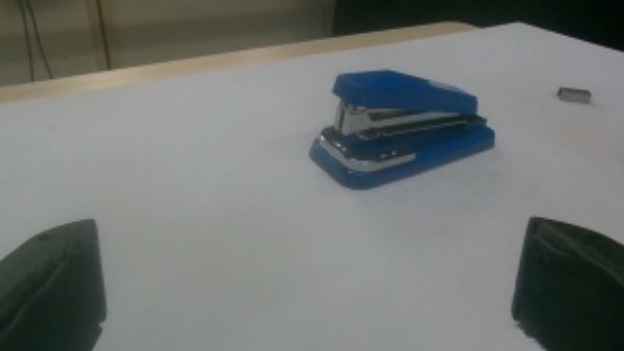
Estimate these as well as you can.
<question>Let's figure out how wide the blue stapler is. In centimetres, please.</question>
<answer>6.8 cm</answer>
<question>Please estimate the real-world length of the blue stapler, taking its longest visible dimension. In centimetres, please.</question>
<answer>11.2 cm</answer>
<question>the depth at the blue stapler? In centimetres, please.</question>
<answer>29.6 cm</answer>
